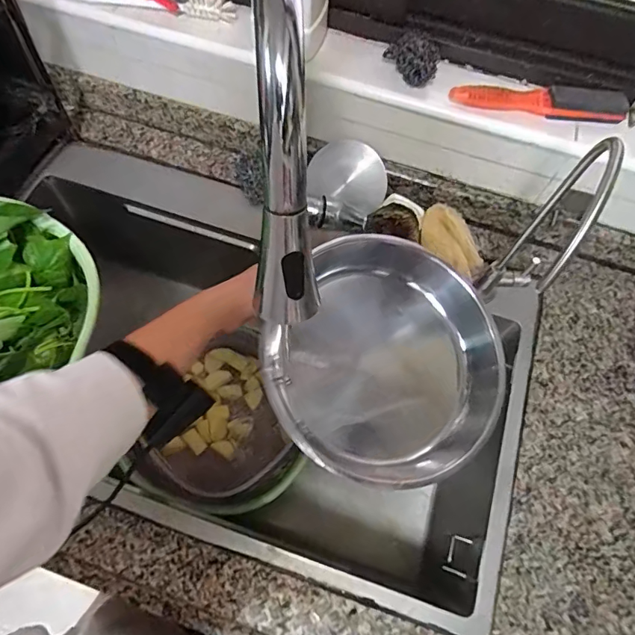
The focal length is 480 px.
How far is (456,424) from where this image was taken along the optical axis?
525 mm

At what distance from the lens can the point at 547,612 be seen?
19.42 inches

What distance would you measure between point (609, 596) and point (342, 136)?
0.626 m

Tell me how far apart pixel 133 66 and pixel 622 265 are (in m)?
0.744

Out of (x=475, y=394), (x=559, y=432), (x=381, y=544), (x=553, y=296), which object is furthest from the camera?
(x=381, y=544)

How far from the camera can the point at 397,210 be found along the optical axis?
2.031ft

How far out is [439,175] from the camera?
0.652 meters

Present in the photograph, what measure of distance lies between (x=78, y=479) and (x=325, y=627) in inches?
11.71

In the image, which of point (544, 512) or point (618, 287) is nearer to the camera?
point (544, 512)

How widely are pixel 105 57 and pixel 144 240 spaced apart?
272 millimetres

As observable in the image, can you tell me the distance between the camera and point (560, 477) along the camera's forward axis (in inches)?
21.62

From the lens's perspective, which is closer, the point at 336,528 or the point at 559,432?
the point at 559,432

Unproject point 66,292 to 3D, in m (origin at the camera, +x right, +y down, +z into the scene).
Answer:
(-0.284, -0.028, 0.536)

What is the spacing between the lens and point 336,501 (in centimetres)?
74.2

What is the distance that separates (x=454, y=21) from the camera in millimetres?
595

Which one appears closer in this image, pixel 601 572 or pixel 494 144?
pixel 601 572

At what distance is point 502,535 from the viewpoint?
0.522 metres

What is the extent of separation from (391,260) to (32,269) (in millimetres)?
406

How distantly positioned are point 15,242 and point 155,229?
0.895 ft

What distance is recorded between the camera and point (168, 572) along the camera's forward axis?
1.612ft

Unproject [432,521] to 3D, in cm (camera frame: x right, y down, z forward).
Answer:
(16.9, 30.0, 70.0)

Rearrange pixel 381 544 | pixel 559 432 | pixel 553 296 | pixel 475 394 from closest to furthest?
1. pixel 475 394
2. pixel 559 432
3. pixel 553 296
4. pixel 381 544

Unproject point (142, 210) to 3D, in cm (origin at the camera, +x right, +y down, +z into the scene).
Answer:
(-25.8, -15.8, 69.9)
